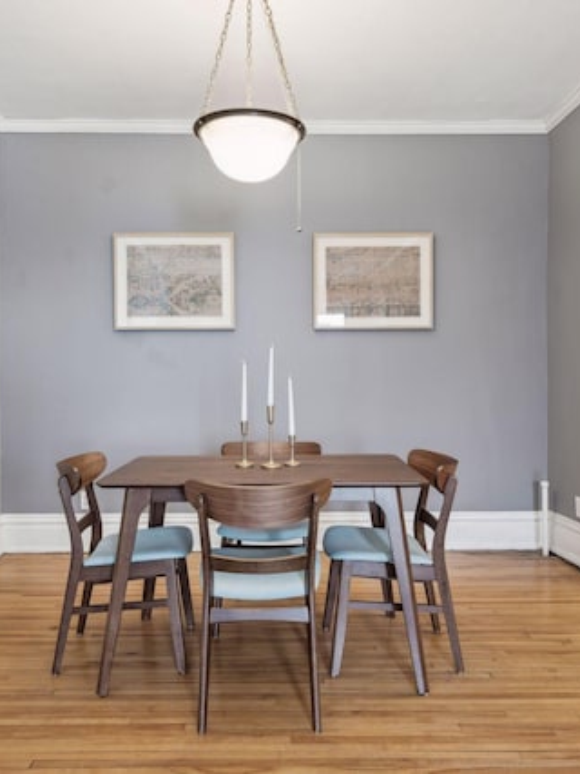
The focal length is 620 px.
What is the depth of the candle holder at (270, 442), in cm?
267.5
